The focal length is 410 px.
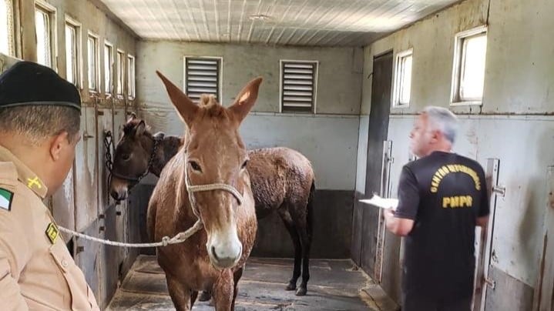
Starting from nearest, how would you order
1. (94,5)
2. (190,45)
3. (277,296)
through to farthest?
1. (94,5)
2. (277,296)
3. (190,45)

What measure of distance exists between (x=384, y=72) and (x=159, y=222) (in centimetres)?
313

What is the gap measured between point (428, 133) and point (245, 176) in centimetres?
123

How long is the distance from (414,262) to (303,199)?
2.59 m

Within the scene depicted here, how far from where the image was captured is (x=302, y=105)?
531cm

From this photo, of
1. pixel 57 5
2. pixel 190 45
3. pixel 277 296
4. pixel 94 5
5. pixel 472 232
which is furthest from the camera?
pixel 190 45

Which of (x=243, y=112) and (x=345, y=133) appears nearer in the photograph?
(x=243, y=112)

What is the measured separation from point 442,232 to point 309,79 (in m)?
3.71

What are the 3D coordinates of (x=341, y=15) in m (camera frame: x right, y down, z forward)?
(0.55, -1.19, 3.47)

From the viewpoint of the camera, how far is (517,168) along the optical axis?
2213mm

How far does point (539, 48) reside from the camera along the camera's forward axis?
207 centimetres

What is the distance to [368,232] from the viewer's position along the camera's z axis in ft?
15.6

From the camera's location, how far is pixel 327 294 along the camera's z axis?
4.21 metres

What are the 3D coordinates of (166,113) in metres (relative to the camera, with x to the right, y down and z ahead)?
(-1.39, -0.53, 5.16)

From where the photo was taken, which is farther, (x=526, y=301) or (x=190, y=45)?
(x=190, y=45)

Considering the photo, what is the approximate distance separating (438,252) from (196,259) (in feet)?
3.85

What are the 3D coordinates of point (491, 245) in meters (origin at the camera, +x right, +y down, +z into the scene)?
(1.26, 0.53, 2.40)

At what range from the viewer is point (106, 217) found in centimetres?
360

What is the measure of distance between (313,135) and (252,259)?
1774 mm

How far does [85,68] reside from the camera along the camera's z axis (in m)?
3.03

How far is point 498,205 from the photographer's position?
7.75ft

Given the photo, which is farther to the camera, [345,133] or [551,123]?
[345,133]

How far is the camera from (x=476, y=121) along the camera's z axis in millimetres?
2646
